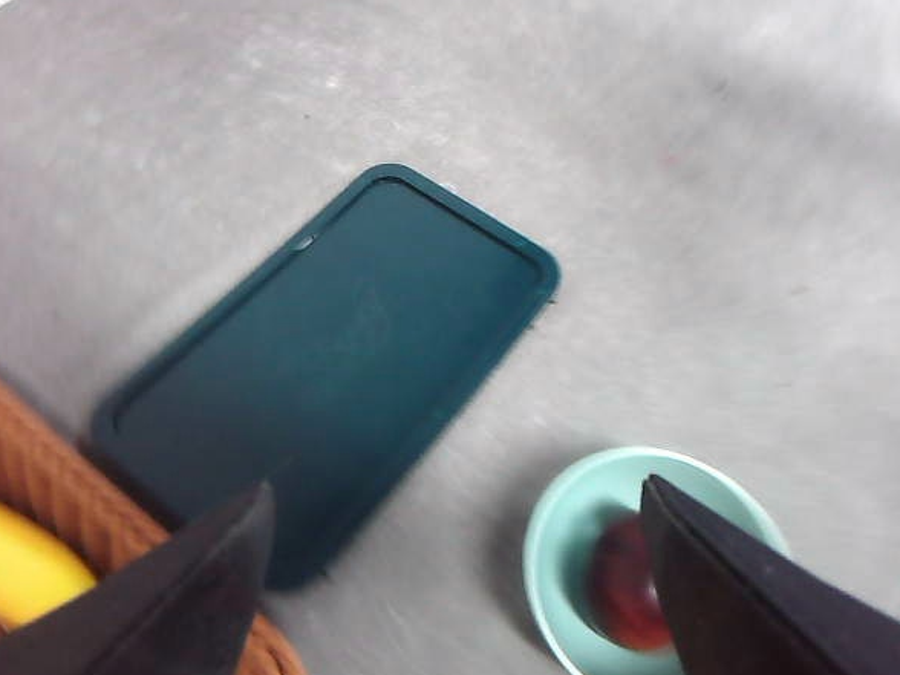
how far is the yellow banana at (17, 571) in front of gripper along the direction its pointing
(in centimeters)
The yellow banana at (17, 571): 14.5cm.
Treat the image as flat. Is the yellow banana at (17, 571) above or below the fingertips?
In the image, the yellow banana at (17, 571) is below the fingertips.
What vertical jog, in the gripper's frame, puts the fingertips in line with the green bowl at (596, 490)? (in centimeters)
Go 13.7cm down.
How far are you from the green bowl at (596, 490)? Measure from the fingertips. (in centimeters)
roughly 26.1cm
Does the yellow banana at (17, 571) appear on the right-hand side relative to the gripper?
no
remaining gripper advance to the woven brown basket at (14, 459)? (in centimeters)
19.0cm.
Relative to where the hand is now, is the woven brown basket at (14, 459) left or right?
Pretty sure it's left.
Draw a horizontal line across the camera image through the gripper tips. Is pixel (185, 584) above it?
No.
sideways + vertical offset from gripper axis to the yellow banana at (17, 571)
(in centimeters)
Go 19.6cm left and 13.6cm down.
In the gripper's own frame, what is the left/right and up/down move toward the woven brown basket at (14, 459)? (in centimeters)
Shift 21.7cm left and 10.6cm down.
